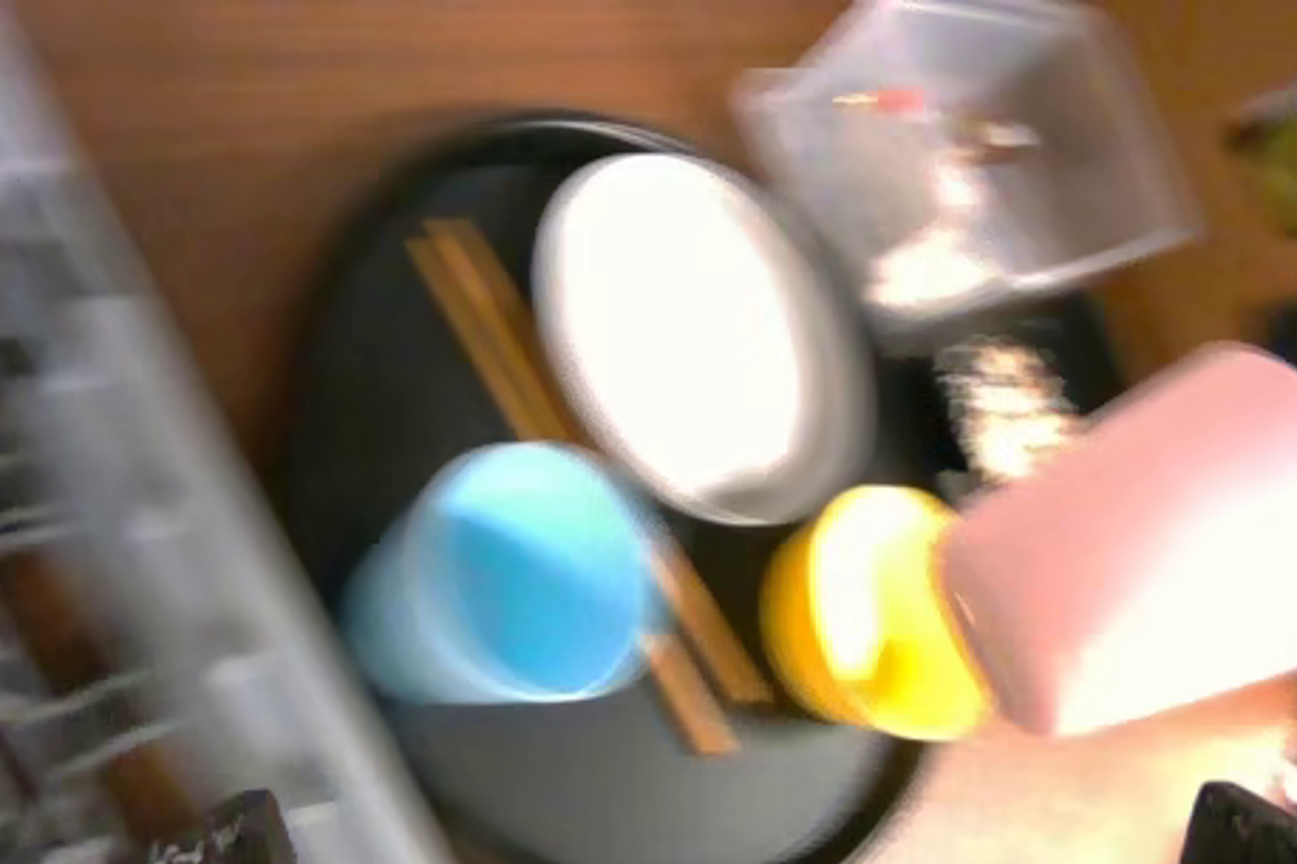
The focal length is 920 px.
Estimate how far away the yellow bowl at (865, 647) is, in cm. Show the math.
True span ≈ 10.9 cm
Edge pixels: (841, 497), (889, 733)
Span in the image = √((889 - 841)² + (733 - 497)²) = 241 px
Distance = focal length × true span / span in the image = 920 × 10.9 / 241 = 41.6 cm
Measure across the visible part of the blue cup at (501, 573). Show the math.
True span ≈ 7.2 cm
Edge pixels: (501, 446), (501, 701)
Span in the image = 701 - 446 = 255 px
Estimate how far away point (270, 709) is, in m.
0.23
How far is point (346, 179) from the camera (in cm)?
35.7
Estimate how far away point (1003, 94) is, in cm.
72.5
